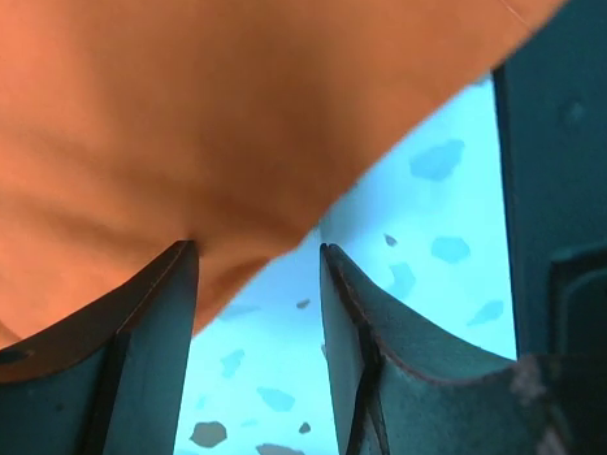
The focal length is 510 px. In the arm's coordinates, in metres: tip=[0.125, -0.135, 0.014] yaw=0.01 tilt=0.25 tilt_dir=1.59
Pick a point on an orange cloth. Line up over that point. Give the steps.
Orange cloth: pixel (130, 52)
Where the gripper would land: (257, 240)
Offset right in the image ≈ -0.028 m
Offset up in the image ≈ 0.058 m
Image right, in the arm's axes = (cos(yaw), sin(yaw)) = (cos(0.01), sin(0.01)) = (1.000, 0.010)
Image up, in the arm's axes = (-sin(yaw), cos(yaw)) = (-0.010, 1.000)
Move = offset right · image right + offset up · image up = -0.028 · (1.000, 0.010) + 0.058 · (-0.010, 1.000) = (-0.029, 0.058) m
New position = tip + move = (0.125, -0.135) + (-0.029, 0.058) = (0.096, -0.077) m
Distance to move = √((-0.029)² + 0.058²) = 0.065 m
Lined up already (within 0.02 m)? 0.065 ≥ 0.02, so no
